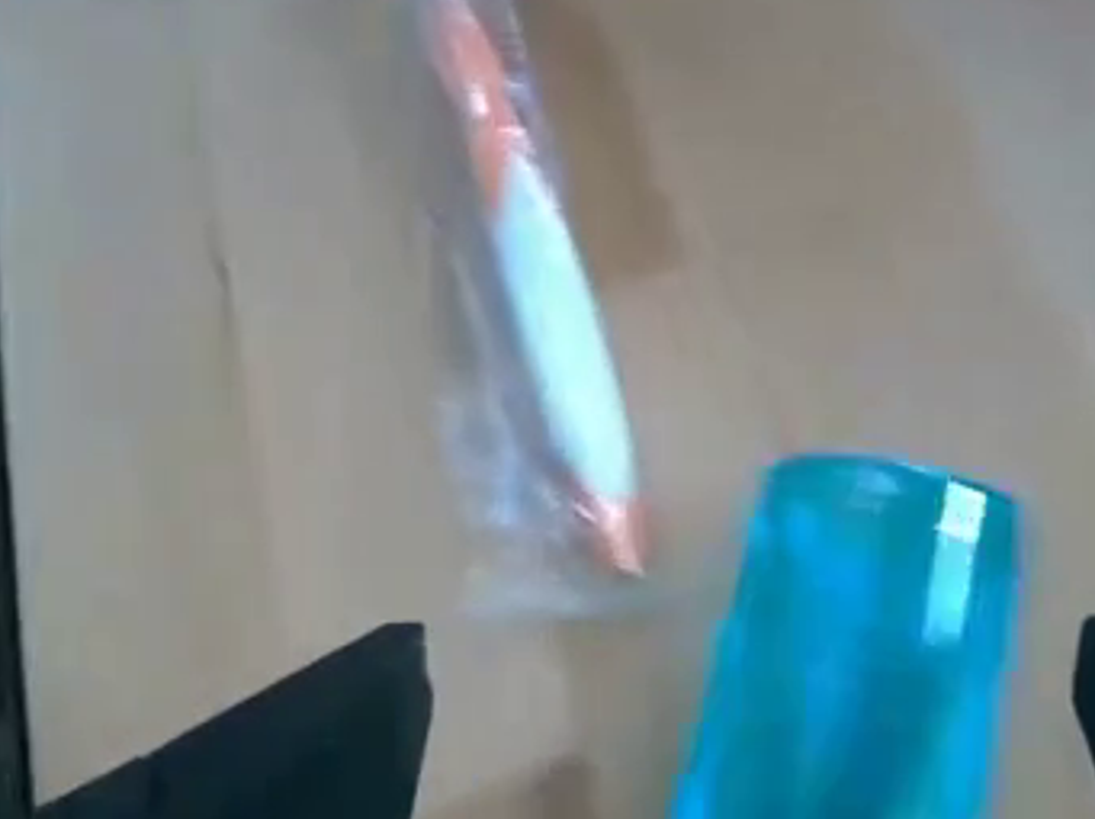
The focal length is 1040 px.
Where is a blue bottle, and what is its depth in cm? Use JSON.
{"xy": [839, 762], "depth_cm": 12.4}
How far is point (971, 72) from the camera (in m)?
0.16
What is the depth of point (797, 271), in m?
0.16
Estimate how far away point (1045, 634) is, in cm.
13.7
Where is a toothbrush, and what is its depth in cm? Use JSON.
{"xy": [557, 319], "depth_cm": 16.7}
